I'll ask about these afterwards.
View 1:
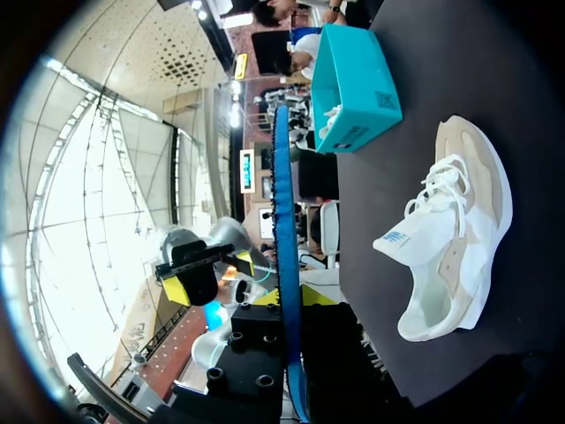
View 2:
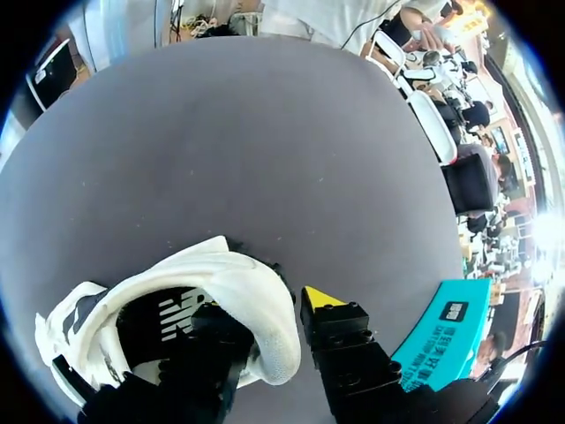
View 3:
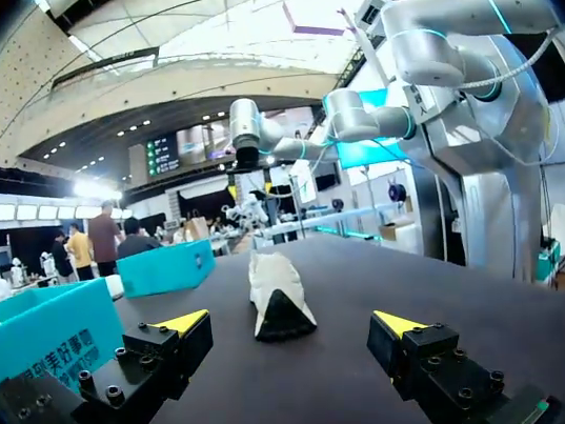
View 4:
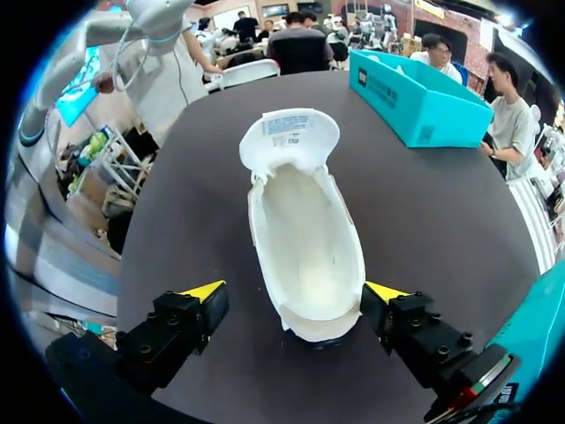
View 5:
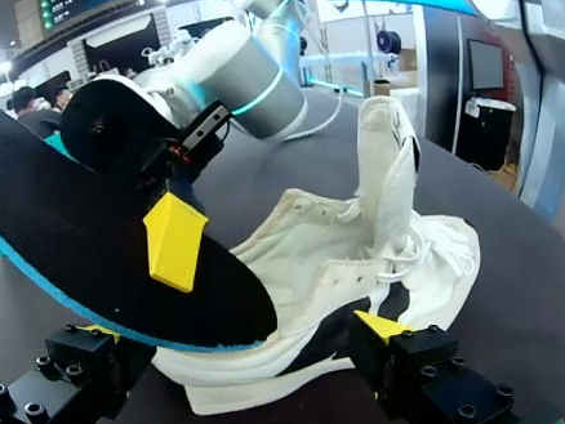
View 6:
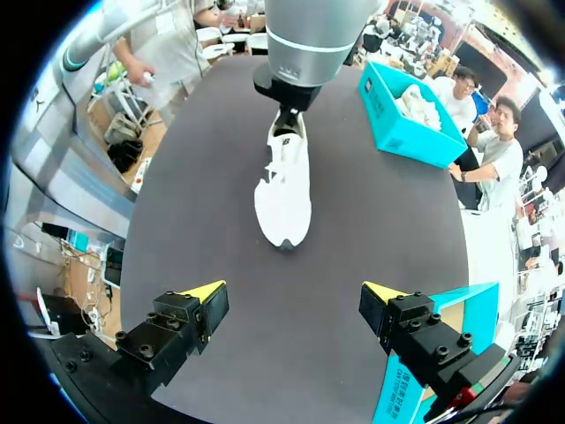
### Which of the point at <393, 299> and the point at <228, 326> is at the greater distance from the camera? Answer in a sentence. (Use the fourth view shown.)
The point at <228, 326> is deeper.

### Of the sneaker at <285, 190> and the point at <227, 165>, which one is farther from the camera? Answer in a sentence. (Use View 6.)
The point at <227, 165> is farther.

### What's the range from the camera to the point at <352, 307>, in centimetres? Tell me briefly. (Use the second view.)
Somewhere near 8.7 cm.

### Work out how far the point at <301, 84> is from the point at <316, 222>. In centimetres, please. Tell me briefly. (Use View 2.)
Looks like 21.8 cm.

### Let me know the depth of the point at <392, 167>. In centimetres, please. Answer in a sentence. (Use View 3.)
It's roughly 362.3 cm from the lens.

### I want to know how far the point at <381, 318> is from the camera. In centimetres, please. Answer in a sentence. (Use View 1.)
It's about 44.4 cm away.

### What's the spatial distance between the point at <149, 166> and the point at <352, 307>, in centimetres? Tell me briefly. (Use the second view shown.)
Straight line: 20.3 cm.

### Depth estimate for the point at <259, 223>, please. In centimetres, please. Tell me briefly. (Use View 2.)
17.7 cm from the camera.

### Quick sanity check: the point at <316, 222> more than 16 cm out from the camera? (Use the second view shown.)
yep

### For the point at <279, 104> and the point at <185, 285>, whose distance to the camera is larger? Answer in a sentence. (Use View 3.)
That would be the point at <279, 104>.

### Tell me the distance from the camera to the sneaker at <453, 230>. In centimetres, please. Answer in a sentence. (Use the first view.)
It's about 12.5 cm away.

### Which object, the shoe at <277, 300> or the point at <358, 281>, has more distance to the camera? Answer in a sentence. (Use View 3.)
The point at <358, 281> is deeper.

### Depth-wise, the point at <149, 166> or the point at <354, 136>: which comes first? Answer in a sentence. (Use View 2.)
The point at <149, 166> is closest.

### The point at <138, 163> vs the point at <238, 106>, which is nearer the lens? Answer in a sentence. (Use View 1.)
The point at <138, 163> is closer to the camera.

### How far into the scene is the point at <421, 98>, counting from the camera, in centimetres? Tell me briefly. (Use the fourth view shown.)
Looks like 22.1 cm.

